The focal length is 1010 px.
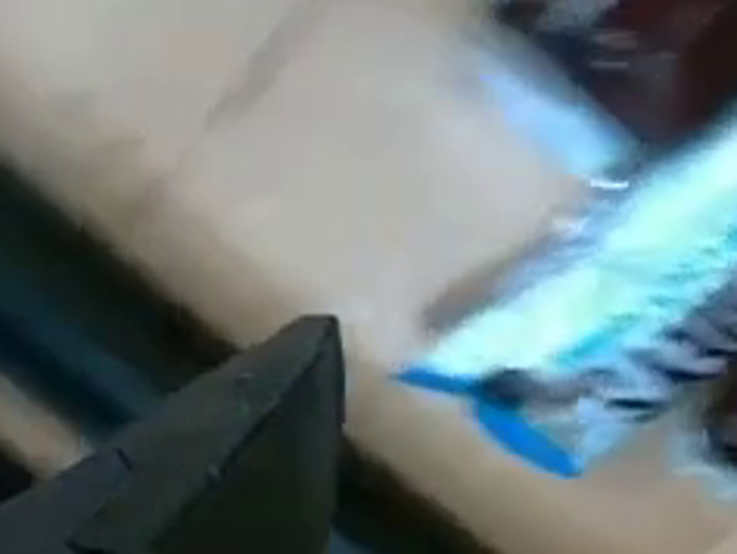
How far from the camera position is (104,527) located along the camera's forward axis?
6.6 centimetres

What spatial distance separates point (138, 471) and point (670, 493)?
0.118 m

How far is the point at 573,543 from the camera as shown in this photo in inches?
7.08

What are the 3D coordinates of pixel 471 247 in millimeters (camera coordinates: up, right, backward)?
(5, 16, -156)

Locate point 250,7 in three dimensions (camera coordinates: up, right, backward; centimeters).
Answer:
(3.9, -1.7, -14.6)

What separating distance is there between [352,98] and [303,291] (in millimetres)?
37

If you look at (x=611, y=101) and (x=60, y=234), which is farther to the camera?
(x=60, y=234)

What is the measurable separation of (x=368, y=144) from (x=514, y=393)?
0.043 metres

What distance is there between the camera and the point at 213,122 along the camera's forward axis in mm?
158

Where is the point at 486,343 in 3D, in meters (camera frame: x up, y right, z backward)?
(-0.010, 0.018, -0.147)

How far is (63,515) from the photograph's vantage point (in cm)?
6.8

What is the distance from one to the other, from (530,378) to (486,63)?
0.046 m

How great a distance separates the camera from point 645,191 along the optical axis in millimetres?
130

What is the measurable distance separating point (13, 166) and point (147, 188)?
0.024 metres

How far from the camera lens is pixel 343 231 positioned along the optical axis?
16.2cm

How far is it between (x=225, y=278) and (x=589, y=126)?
0.072 metres

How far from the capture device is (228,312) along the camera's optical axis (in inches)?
6.96

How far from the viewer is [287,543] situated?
0.088 metres

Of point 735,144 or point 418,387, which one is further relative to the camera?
point 418,387

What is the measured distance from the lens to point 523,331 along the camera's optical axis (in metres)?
0.143
